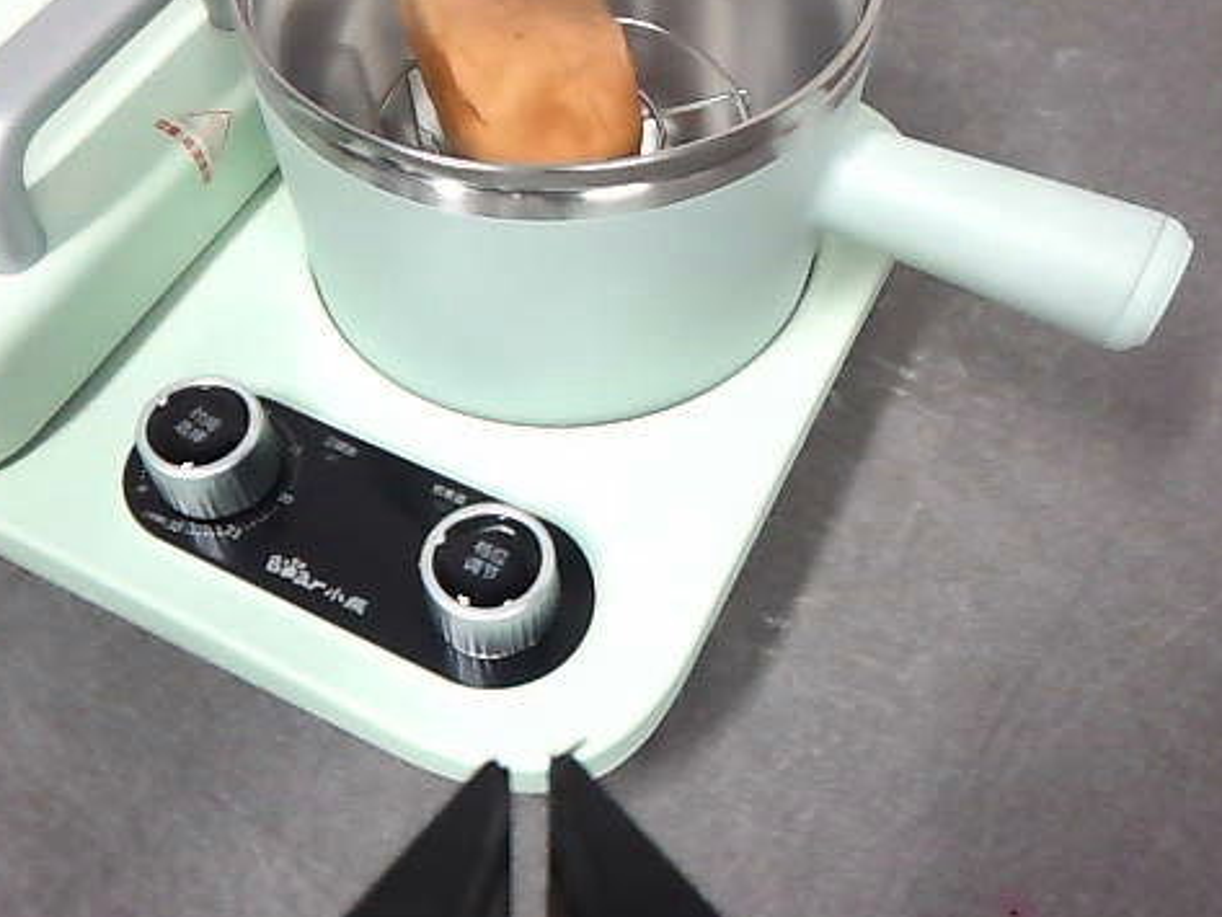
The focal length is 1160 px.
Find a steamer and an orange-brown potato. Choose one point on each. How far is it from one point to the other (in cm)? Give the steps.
Steamer: at (556, 293), depth: about 27.3 cm
Orange-brown potato: at (512, 42), depth: about 28.2 cm
Difference in the image plane: about 6.3 cm
Depth difference = 28.2 - 27.3 = 0.9 cm
Total distance = sqrt(difference in the image plane^2 + depth difference^2) = sqrt(6.3^2 + 0.9^2) = 6.4 cm
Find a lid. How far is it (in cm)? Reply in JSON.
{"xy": [760, 3], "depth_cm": 31.7}
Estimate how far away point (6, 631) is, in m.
0.358
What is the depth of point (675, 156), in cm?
24.4
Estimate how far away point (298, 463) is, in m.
0.316
